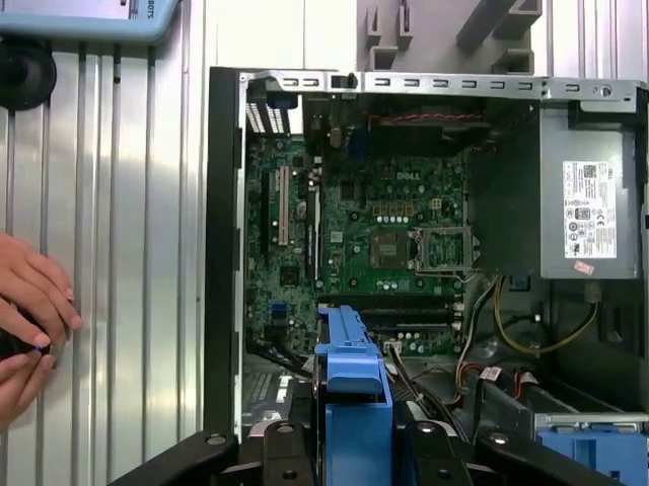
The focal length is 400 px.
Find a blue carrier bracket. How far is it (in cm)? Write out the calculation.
Location: (357, 399)
Opposite edges: (319, 398), (389, 394)
Apparent size = sqrt((389 - 319)**2 + (398 - 394)**2) = 70 px
Actual size ~ 2.3 cm
Distance = focal length * actual size / apparent size = 400 * 2.3 / 70 = 13.1 cm
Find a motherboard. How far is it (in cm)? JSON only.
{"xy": [368, 235], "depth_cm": 45.2}
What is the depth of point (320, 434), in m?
0.130
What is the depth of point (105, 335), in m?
0.459
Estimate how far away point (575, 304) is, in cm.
42.1
